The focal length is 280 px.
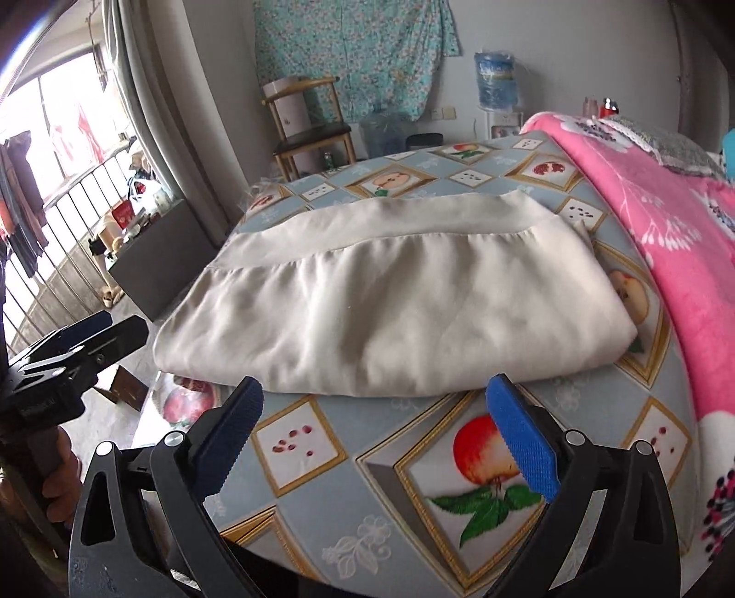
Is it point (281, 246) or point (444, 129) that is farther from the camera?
point (444, 129)

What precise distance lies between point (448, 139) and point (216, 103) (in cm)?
150.5

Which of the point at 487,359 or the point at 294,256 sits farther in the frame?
the point at 294,256

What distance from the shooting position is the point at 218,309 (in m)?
0.295

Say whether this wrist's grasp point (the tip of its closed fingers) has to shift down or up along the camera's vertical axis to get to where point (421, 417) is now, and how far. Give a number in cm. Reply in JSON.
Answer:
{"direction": "down", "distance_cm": 4.8}

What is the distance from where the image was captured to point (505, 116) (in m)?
1.296

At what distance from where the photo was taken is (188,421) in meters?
0.226

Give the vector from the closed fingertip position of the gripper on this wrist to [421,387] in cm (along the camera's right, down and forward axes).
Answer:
(3.2, 2.1, 5.8)

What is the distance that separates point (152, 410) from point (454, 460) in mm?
328

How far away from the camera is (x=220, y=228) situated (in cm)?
147.2

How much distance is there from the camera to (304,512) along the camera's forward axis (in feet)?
0.517

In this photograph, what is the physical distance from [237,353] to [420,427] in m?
0.174

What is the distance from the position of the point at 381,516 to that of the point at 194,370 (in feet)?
0.720

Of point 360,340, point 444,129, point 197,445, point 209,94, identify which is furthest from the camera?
point 444,129

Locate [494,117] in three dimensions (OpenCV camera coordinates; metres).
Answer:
(0.720, -1.108, 1.317)

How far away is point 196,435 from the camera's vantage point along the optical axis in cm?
6.8

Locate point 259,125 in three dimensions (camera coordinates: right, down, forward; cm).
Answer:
(-75.3, -116.4, 149.4)

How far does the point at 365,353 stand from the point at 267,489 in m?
0.135

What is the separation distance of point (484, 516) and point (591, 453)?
0.124 m

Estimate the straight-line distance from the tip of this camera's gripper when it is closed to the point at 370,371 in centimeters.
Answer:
6.9

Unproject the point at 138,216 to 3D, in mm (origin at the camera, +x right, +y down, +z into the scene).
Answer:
(-1176, -432, 1007)

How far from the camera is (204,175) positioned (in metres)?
1.421

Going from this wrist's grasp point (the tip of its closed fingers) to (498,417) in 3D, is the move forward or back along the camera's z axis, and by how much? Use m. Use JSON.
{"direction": "back", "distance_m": 0.032}

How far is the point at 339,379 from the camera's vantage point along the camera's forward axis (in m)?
0.197

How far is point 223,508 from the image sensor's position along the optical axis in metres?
0.163

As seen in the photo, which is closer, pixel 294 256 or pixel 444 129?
pixel 294 256

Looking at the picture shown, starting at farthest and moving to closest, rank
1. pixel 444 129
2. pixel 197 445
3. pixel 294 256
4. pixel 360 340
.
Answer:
pixel 444 129 → pixel 294 256 → pixel 360 340 → pixel 197 445
